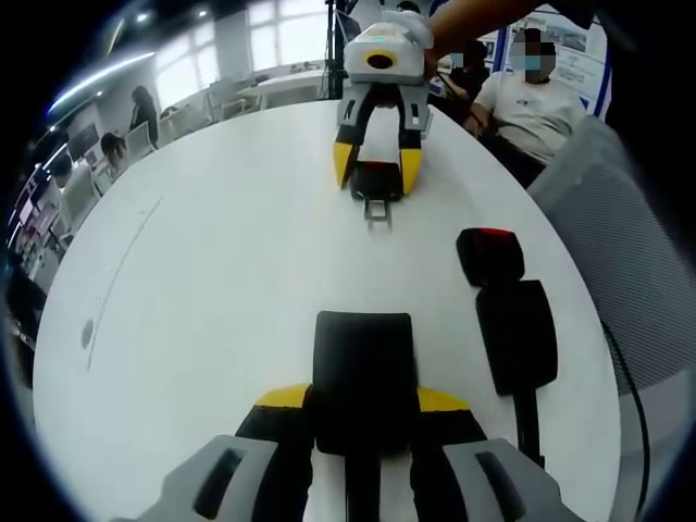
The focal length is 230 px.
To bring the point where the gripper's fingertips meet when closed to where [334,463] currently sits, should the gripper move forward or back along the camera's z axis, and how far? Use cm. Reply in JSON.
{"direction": "back", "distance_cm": 2.0}

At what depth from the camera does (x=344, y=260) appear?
0.576 ft

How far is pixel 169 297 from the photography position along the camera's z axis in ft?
0.502

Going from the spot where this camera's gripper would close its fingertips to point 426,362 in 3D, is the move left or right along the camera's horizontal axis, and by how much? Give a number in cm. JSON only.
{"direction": "right", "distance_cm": 3.9}

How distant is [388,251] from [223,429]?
176 mm

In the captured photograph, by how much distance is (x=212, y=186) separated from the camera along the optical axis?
251mm

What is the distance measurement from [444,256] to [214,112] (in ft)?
11.971

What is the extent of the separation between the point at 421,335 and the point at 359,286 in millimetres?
55

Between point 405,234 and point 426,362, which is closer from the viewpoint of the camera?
point 426,362

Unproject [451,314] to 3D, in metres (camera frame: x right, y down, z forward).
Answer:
(0.065, 0.025, 0.150)

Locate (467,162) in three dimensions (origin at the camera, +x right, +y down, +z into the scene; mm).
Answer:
(165, -175, 287)

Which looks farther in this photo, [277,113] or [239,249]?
[277,113]

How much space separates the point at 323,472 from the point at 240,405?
64 mm

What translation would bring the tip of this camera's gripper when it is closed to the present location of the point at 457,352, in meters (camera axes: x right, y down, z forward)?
(0.061, -0.010, 0.019)

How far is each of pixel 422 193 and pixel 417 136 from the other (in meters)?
0.063

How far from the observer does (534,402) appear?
0.098m

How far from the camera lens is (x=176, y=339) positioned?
5.21 inches

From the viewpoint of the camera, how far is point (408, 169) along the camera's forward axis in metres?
0.210

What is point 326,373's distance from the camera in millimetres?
99

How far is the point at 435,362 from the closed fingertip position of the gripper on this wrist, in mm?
48

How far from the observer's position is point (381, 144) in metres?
0.307

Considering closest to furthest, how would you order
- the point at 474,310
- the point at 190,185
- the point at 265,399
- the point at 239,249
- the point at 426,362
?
1. the point at 265,399
2. the point at 426,362
3. the point at 474,310
4. the point at 239,249
5. the point at 190,185

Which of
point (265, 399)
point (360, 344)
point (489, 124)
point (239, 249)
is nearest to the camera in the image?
point (265, 399)

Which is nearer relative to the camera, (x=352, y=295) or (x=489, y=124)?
(x=352, y=295)

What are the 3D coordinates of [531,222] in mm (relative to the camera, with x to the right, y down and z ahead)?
(210, -68, 215)

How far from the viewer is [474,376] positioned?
0.407 ft

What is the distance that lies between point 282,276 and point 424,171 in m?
0.216
